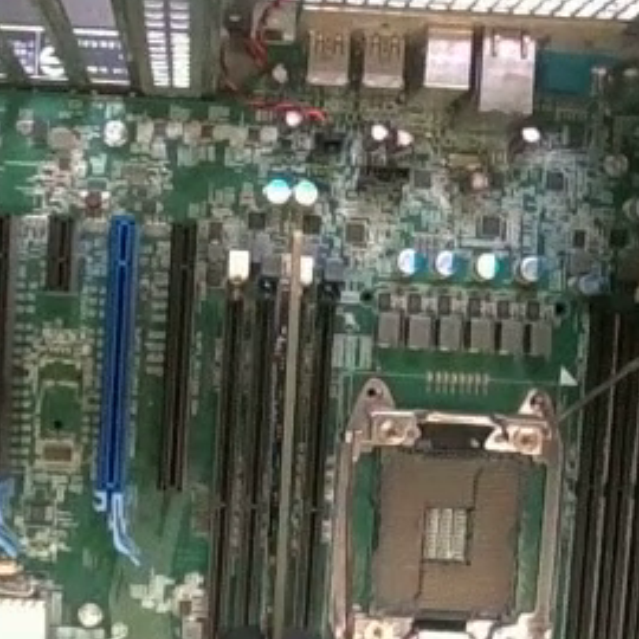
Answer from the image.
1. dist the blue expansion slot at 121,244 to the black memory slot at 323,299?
Around 7 cm
